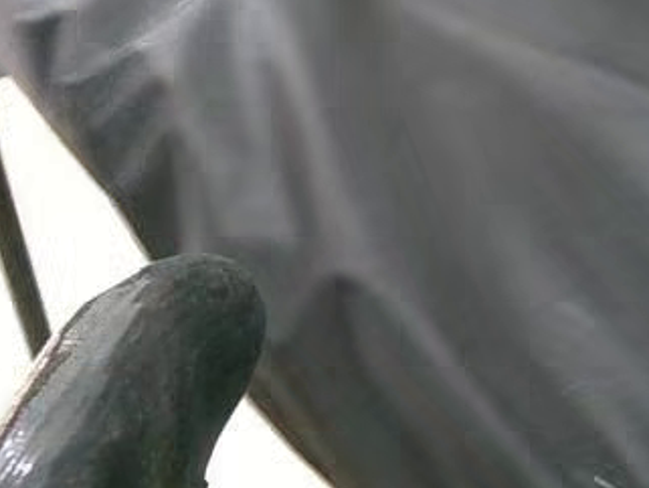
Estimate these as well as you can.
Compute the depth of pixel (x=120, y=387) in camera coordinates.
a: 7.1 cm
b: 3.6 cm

a

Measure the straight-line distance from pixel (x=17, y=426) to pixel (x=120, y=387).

0.8 cm

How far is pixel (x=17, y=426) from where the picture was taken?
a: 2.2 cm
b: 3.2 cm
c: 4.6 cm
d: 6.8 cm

d

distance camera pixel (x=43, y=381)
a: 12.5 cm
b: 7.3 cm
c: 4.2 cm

b

